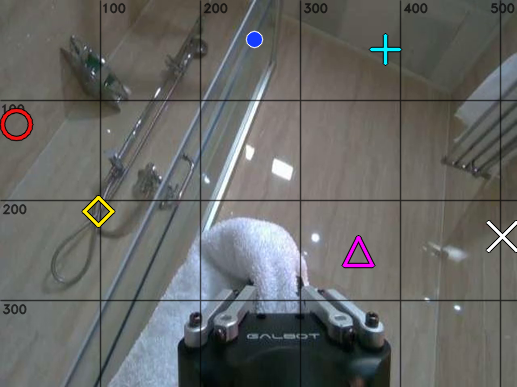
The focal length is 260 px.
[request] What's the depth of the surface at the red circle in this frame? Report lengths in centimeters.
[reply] 111.7 centimetres.
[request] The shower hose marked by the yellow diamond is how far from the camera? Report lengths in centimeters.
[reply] 119.1 centimetres.
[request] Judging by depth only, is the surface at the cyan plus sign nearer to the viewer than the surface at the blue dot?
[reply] Nope.
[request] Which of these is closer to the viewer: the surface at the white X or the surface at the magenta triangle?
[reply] The surface at the white X.
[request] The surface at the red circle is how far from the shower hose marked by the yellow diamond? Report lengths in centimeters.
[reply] 42.3 centimetres.
